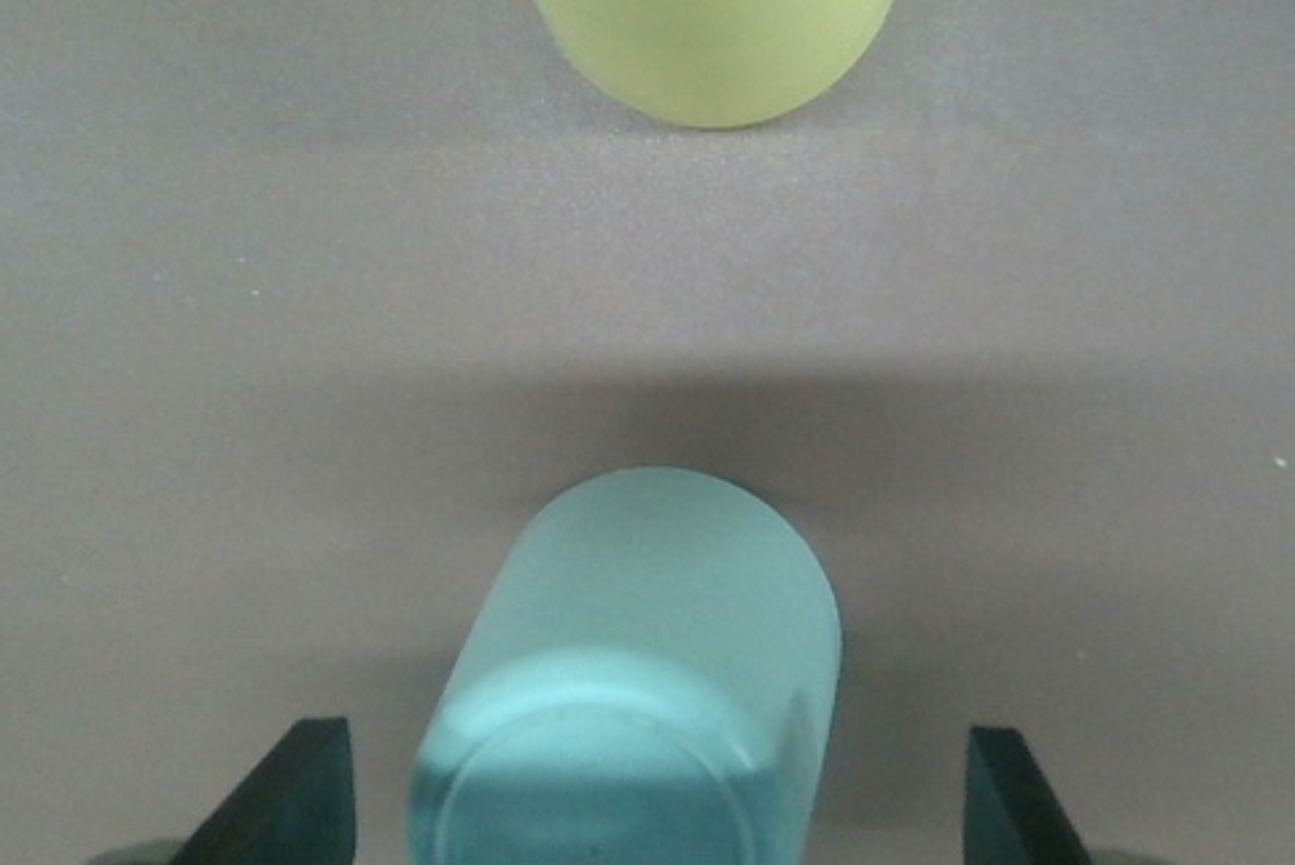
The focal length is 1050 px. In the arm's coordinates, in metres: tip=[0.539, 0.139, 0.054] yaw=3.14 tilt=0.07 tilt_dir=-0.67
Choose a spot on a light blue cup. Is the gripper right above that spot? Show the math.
Light blue cup: at (628, 734)
Going straight down, the gripper lands at: (670, 752)
Offset right in the picture ≈ -0.002 m
Offset up in the picture ≈ 0.015 m
Picture right, in the arm's axes = (cos(yaw), sin(yaw)) = (cos(3.14), sin(3.14)) = (-1.000, 0.002)
Picture up, in the arm's axes = (-sin(yaw), cos(yaw)) = (-0.002, -1.000)
Move = offset right * picture right + offset up * picture up = -0.002 * (-1.000, 0.002) + 0.015 * (-0.002, -1.000) = (0.002, -0.015) m
Goal = tip + move = (0.539, 0.139) + (0.002, -0.015) = (0.541, 0.124) m
Length of the move = sqrt(0.002^2 + (-0.015)^2) = 0.015 m
Lined up (within 0.02 m)? 0.015 < 0.02, so yes
